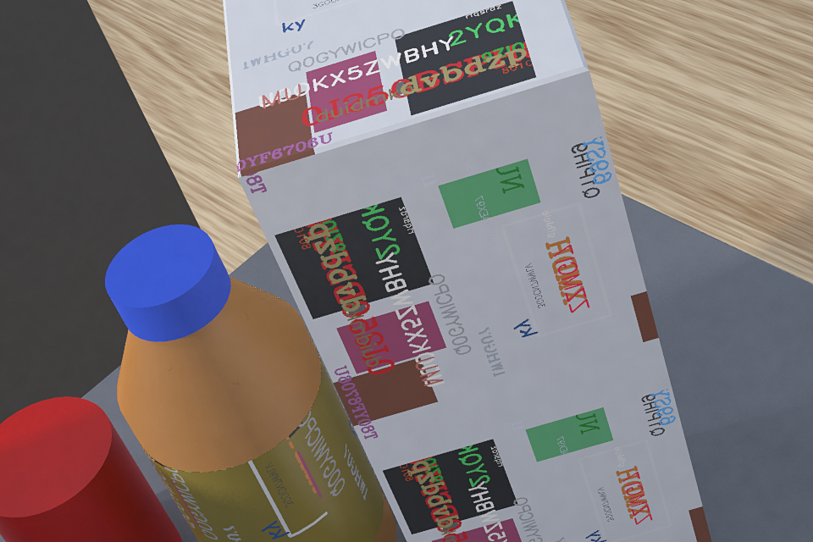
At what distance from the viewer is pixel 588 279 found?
14.61 inches

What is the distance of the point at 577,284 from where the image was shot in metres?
0.372

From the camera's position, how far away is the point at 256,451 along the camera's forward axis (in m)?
0.457

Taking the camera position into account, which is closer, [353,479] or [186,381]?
[186,381]

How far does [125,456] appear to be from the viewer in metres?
0.512

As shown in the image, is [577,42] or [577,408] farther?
[577,408]

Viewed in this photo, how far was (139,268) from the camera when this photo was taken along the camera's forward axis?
44.6 cm

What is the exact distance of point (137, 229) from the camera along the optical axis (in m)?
1.010

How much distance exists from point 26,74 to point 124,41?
1026 mm

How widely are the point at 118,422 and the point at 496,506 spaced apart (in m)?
0.213

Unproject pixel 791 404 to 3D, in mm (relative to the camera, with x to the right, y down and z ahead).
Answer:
(116, 40, 518)

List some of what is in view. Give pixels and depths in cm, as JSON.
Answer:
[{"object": "bottle", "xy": [236, 401], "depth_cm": 44.9}]

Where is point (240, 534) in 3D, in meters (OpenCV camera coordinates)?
(-0.046, 0.074, 0.479)

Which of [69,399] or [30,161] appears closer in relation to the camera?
[69,399]

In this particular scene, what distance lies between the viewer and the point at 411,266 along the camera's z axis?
0.362 m

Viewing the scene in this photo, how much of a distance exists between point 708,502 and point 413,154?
0.203 meters

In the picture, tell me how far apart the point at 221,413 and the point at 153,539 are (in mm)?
91

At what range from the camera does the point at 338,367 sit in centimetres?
38.0
